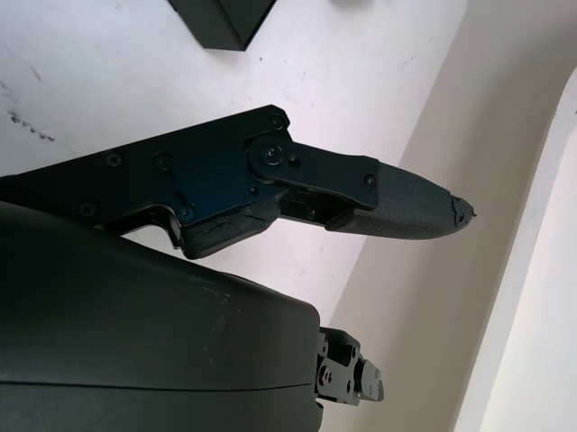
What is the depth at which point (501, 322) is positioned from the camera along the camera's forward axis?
2.106ft

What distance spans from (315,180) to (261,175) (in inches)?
0.57

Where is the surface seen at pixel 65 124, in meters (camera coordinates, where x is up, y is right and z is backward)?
(0.049, -0.122, -0.185)

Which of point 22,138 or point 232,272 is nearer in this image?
point 22,138

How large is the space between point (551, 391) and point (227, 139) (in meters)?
0.873

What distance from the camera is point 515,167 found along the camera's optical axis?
933mm

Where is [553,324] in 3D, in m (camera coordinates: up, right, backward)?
(-0.220, 0.526, -0.718)

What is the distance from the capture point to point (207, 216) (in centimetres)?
8.0

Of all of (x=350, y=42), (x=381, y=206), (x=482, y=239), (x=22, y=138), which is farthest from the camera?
(x=482, y=239)

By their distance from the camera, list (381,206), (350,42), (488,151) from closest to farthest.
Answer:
(381,206) < (350,42) < (488,151)

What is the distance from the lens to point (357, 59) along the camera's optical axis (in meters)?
0.445

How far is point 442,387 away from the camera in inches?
28.13

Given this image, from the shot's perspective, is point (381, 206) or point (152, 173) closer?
point (152, 173)

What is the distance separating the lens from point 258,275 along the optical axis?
381 mm

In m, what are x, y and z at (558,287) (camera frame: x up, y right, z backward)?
(-0.148, 0.549, -0.734)

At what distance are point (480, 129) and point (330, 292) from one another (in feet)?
2.472

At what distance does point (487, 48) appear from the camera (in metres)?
0.987

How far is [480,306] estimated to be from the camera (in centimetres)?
77.2

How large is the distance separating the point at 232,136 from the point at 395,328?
809 millimetres

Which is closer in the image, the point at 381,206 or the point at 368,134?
the point at 381,206

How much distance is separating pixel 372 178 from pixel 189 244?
0.169 feet

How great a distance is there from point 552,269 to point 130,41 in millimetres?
859

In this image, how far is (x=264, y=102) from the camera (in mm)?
318
